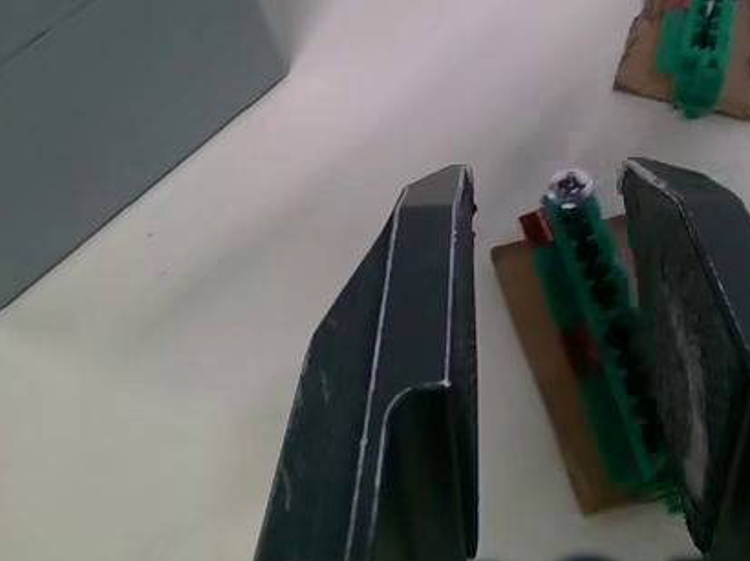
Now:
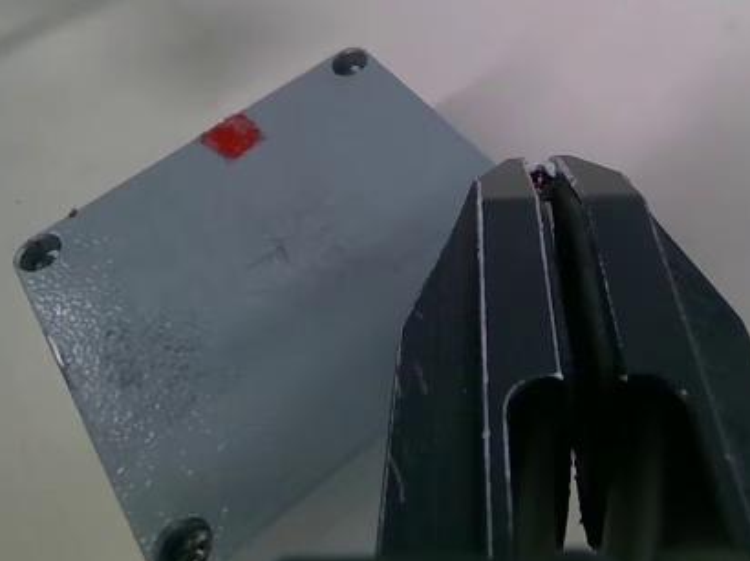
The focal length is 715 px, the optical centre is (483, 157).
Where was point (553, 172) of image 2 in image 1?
on the gripper
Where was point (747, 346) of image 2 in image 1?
on the gripper
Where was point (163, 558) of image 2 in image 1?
on the gripper
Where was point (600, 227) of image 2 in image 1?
on the gripper
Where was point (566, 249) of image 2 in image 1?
on the gripper
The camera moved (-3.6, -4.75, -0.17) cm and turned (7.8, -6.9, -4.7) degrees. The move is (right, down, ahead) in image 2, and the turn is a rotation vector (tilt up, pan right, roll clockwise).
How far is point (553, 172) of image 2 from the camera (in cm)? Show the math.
Match in image 1: it moves with the camera, so can't triangulate
Estimated depth ≈ 9.3 cm
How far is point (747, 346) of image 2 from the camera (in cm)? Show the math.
Match in image 1: it moves with the camera, so can't triangulate
Estimated depth ≈ 6.5 cm
